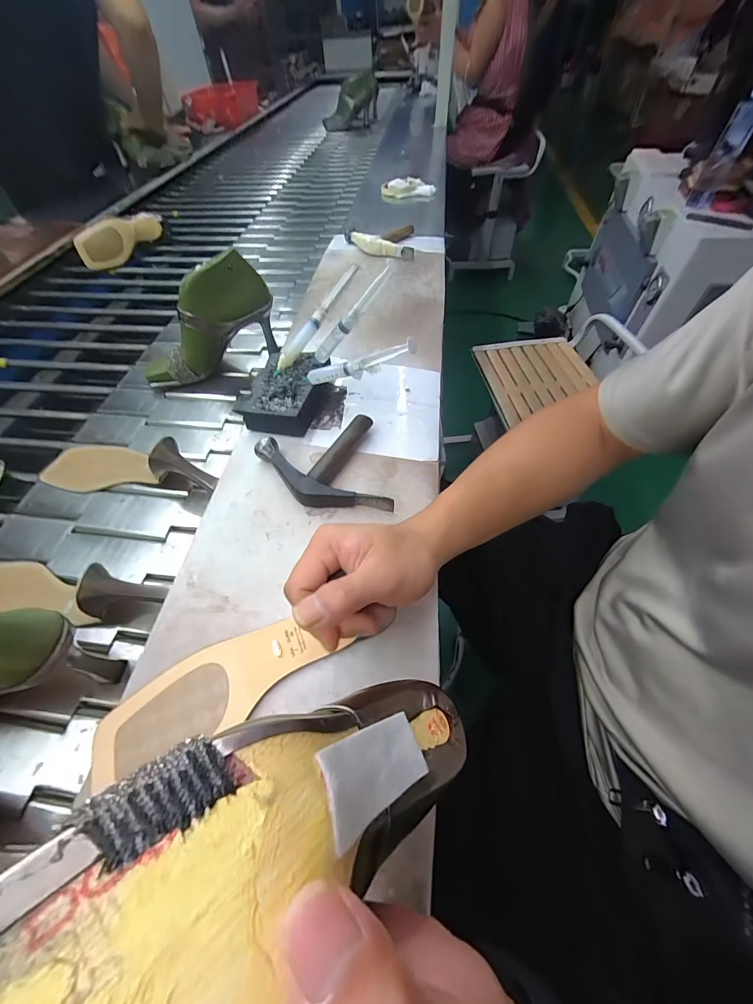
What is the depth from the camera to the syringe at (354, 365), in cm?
39.0
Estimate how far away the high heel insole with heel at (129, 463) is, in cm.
46.9
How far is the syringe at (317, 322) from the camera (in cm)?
44.9
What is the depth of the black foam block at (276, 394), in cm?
45.8
